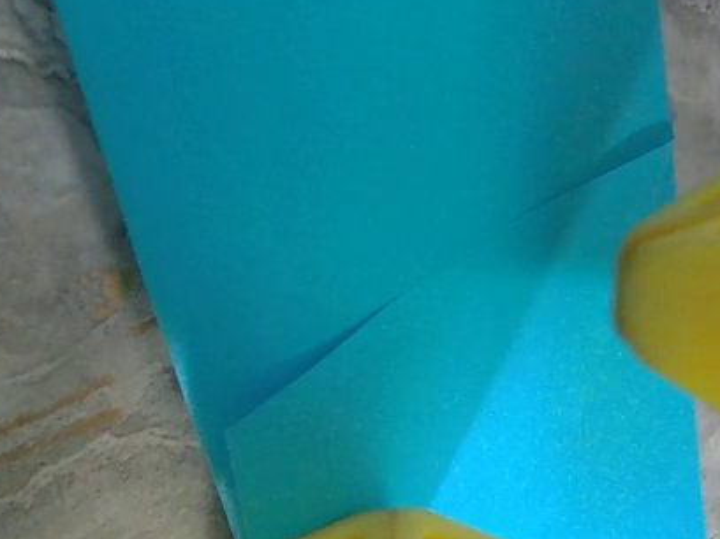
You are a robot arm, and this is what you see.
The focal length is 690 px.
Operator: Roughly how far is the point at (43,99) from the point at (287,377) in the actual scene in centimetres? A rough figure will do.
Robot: 4 cm
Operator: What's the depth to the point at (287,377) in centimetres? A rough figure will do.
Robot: 8 cm
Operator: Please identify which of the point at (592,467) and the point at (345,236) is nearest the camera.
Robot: the point at (345,236)
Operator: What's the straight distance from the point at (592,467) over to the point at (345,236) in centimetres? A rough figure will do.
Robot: 7 cm
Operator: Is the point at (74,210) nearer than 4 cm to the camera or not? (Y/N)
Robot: N
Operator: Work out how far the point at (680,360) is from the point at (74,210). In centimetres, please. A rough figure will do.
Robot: 7 cm
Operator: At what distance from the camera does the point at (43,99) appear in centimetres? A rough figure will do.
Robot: 6 cm
